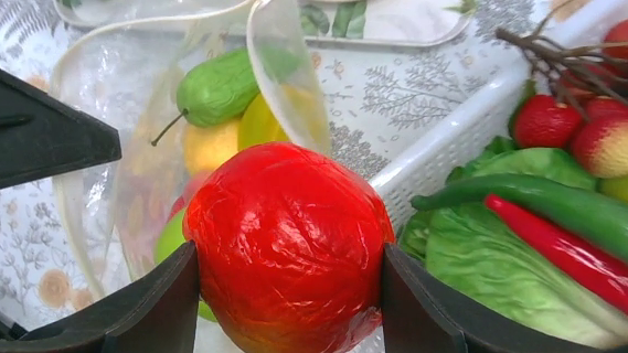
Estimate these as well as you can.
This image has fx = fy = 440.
Prompt: If my eyes are on the red fruit seen at <290, 232> and I'm where the camera is, should I glance right or left to spot the red chili seen at <599, 271>? Answer in JSON.
Response: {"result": "right"}

Prompt: In image pixel coordinates, with x growing rightward, does the red fruit seen at <290, 232> have a smaller x value than the red chili seen at <599, 271>? Answer in JSON.
Response: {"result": "yes"}

